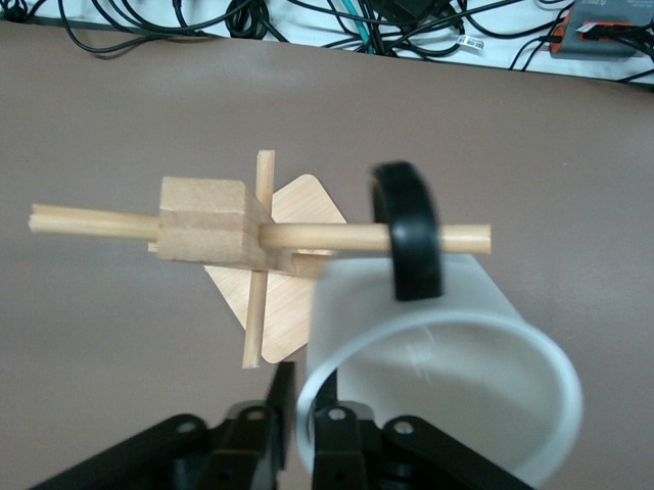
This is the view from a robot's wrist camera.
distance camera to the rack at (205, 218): 119 mm.
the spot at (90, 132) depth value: 465 mm.
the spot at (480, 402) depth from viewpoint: 193 mm.
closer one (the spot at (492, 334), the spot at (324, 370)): The spot at (324, 370).
